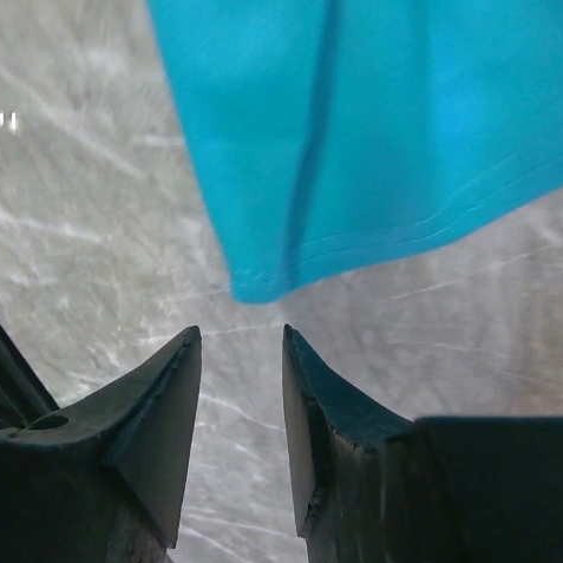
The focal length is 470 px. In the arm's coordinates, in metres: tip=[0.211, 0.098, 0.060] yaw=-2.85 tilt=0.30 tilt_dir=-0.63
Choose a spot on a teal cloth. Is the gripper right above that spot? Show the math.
Teal cloth: pixel (360, 132)
Where the gripper would land: (262, 268)
Error right in the picture ≈ 0.031 m
Error up in the picture ≈ 0.054 m
Picture right, in the arm's axes = (cos(yaw), sin(yaw)) = (cos(-2.85), sin(-2.85)) = (-0.958, -0.287)
Picture up, in the arm's axes = (-sin(yaw), cos(yaw)) = (0.287, -0.958)
Move = error right × picture right + error up × picture up = 0.031 × (-0.958, -0.287) + 0.054 × (0.287, -0.958) = (-0.014, -0.061) m
Goal = tip + move = (0.211, 0.098) + (-0.014, -0.061) = (0.197, 0.037) m
Length of the move = √((-0.014)² + (-0.061)²) = 0.063 m
Lined up (within 0.02 m)? 0.063 ≥ 0.02, so no
